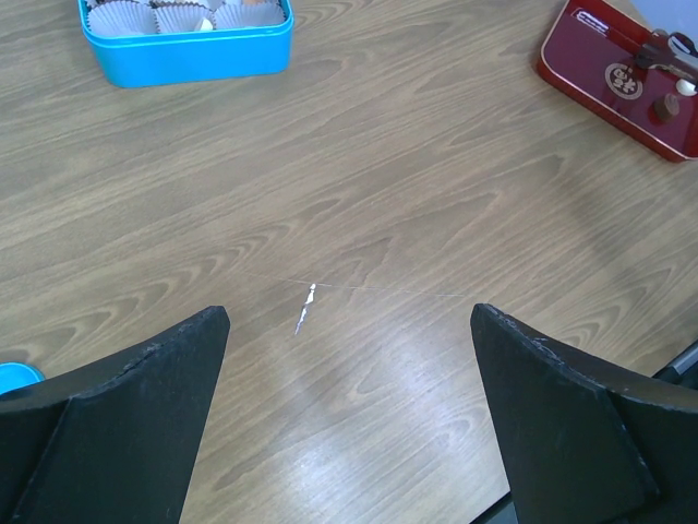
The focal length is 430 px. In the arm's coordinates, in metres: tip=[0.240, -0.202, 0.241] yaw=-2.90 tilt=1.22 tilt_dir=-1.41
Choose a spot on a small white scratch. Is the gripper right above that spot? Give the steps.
Small white scratch: pixel (311, 294)
Where the gripper would land: (297, 373)
Error right in the image ≈ 0.010 m
Error up in the image ≈ 0.071 m
Image right, in the arm's axes = (cos(yaw), sin(yaw)) = (cos(-2.90), sin(-2.90)) = (-0.971, -0.239)
Image up, in the arm's axes = (-sin(yaw), cos(yaw)) = (0.239, -0.971)
Move = error right × image right + error up × image up = 0.010 × (-0.971, -0.239) + 0.071 × (0.239, -0.971) = (0.007, -0.071) m
Target = tip + move = (0.240, -0.202) + (0.007, -0.071) = (0.247, -0.273) m
Distance to move = √(0.007² + (-0.071)²) = 0.071 m
Lined up (within 0.02 m)? 0.071 ≥ 0.02, so no
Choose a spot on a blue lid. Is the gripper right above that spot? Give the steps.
Blue lid: pixel (17, 376)
Where the gripper would land: (297, 373)
Error right in the image ≈ -0.211 m
Error up in the image ≈ -0.005 m
Image right, in the arm's axes = (cos(yaw), sin(yaw)) = (cos(-2.90), sin(-2.90)) = (-0.971, -0.239)
Image up, in the arm's axes = (-sin(yaw), cos(yaw)) = (0.239, -0.971)
Move = error right × image right + error up × image up = -0.211 × (-0.971, -0.239) + (-0.005) × (0.239, -0.971) = (0.204, 0.055) m
Target = tip + move = (0.240, -0.202) + (0.204, 0.055) = (0.444, -0.147) m
Distance to move = √(0.204² + 0.055²) = 0.211 m
Lined up (within 0.02 m)? 0.211 ≥ 0.02, so no
